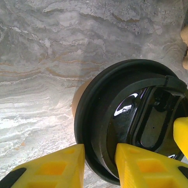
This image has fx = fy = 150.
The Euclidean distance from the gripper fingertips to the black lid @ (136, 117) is 3.2 cm.
